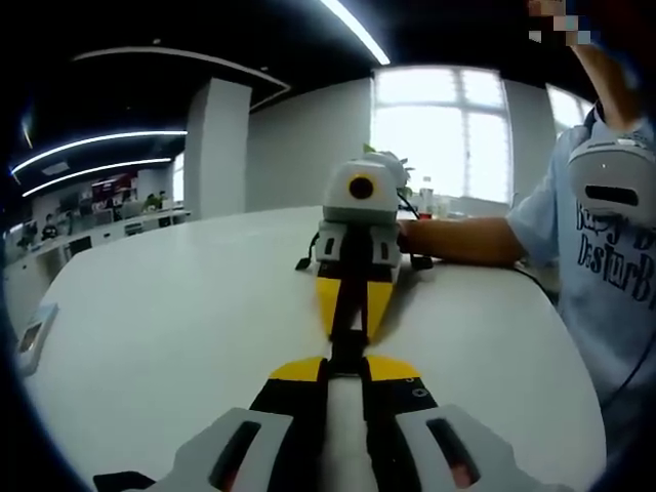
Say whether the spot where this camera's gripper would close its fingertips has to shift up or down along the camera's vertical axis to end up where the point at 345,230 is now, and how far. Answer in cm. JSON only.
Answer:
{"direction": "up", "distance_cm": 7.3}

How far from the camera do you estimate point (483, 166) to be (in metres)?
1.581

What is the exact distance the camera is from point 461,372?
9.8 centimetres

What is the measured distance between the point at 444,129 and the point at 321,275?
88.50 inches

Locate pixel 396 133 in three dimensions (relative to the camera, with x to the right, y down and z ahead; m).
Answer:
(0.623, -1.269, 1.984)

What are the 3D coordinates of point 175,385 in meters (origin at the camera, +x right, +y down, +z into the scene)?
(-0.088, 0.072, 0.076)

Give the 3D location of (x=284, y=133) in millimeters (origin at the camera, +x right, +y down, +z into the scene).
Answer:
(-770, -1743, 2742)

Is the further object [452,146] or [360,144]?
[360,144]

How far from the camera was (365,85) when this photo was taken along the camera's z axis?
6.554ft

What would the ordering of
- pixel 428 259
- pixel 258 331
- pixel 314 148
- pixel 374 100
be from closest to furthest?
pixel 258 331
pixel 428 259
pixel 374 100
pixel 314 148

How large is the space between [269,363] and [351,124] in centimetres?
262.9

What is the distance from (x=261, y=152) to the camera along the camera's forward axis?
305.3 cm

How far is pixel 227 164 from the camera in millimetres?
2183

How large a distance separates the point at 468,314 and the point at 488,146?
216.0 cm

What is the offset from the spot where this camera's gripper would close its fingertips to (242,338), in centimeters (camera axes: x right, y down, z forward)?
(-6.1, 0.7, 0.3)

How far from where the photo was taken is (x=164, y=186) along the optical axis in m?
3.825

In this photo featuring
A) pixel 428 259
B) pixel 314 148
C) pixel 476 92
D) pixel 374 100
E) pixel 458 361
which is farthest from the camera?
pixel 314 148

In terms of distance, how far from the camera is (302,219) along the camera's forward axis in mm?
668

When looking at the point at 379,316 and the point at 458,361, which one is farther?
the point at 379,316

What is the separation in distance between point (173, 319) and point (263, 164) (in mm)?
3424

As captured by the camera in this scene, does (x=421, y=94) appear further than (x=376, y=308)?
Yes

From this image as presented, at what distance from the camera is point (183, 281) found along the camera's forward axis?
0.672 ft

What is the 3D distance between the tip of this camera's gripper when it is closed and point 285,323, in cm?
4.4

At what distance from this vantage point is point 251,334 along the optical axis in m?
0.133

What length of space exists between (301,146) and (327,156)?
0.469m

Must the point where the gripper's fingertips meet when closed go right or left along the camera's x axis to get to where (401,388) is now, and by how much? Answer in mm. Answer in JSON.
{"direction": "right", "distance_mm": 28}

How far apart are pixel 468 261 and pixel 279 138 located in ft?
10.579
